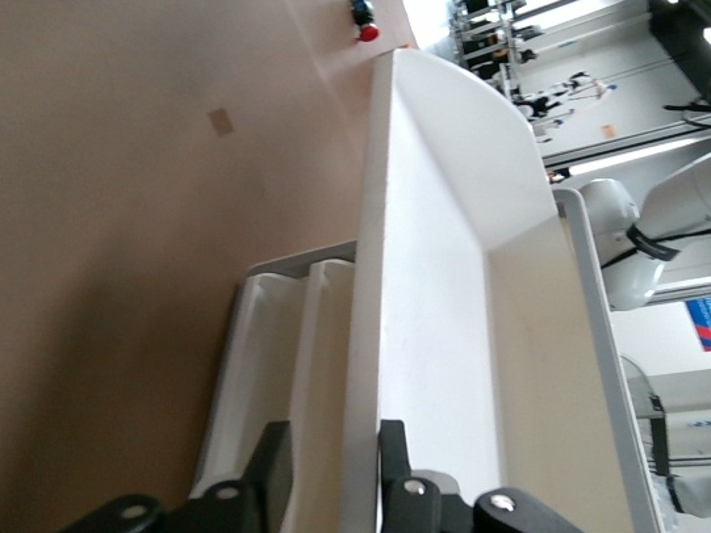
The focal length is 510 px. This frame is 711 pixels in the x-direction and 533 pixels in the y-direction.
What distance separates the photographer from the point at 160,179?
39.6 centimetres

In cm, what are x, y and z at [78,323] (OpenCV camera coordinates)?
(-16.7, 3.4, 31.0)

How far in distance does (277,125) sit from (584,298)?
1.315 ft

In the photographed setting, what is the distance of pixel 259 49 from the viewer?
0.582 m

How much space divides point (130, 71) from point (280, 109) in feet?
0.750

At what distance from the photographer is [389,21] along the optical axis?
118.1cm

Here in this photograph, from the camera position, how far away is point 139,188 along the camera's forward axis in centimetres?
37.6

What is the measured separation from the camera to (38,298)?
0.291 meters

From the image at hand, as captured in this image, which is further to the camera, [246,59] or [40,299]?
[246,59]

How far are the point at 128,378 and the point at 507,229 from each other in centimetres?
27.8

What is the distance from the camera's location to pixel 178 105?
433 mm

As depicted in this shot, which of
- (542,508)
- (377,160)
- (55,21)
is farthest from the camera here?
(55,21)

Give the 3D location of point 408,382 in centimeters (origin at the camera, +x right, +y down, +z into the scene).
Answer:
(2.5, 5.6, 24.5)

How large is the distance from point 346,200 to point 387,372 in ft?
1.679

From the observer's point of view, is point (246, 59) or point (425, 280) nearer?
point (425, 280)

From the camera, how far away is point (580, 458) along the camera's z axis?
0.889ft

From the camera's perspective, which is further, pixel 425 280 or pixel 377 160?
pixel 425 280

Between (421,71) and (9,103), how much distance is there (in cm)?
24.0

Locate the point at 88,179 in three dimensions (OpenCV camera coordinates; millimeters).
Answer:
(-175, -58, 336)

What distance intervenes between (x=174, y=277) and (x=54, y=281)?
9.5 centimetres

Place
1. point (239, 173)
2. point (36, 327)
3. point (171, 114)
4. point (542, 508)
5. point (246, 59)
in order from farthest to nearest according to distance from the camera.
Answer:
point (246, 59) > point (239, 173) > point (171, 114) > point (36, 327) > point (542, 508)

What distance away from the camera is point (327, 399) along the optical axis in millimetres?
375

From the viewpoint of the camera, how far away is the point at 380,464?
135mm
